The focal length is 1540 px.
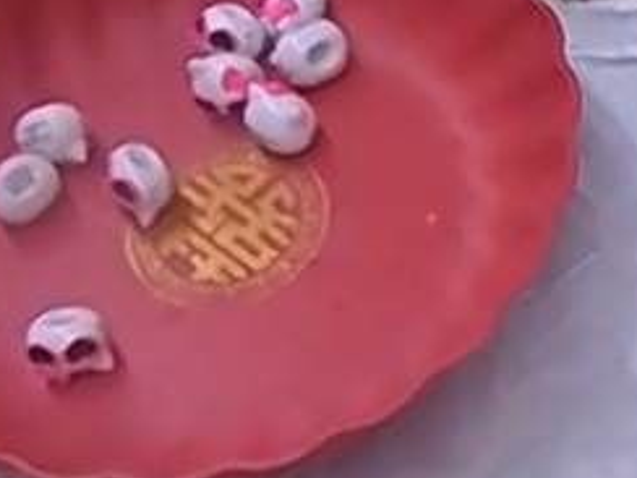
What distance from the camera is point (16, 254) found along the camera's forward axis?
55.2 centimetres

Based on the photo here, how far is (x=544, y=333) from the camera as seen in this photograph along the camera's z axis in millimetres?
497

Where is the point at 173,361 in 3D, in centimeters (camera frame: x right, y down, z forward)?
(-4.8, 4.1, 51.9)

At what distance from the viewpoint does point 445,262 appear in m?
0.516

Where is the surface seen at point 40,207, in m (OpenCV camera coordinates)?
(-0.098, -0.011, 0.555)

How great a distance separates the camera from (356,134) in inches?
22.24

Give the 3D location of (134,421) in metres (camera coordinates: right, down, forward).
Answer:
(-0.060, 0.060, 0.510)

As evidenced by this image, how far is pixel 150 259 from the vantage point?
0.541 m

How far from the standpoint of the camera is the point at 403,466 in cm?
47.9

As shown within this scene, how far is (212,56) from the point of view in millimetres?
568

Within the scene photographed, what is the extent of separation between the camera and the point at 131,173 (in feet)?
1.765

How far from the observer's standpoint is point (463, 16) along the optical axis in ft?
1.786
